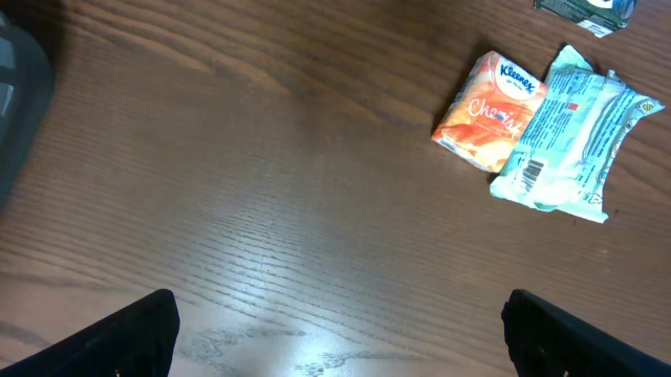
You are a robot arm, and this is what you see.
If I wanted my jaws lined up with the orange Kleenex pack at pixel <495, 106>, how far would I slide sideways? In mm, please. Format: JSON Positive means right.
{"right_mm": 113}
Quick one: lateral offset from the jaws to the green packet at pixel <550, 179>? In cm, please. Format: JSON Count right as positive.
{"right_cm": 15.7}
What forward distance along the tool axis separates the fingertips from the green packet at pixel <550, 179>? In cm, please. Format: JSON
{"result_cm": 15.6}
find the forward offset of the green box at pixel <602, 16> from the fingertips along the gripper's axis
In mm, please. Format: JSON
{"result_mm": 208}
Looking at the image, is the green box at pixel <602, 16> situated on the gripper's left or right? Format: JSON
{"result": "right"}
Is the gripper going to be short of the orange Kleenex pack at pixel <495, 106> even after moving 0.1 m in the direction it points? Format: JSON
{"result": true}
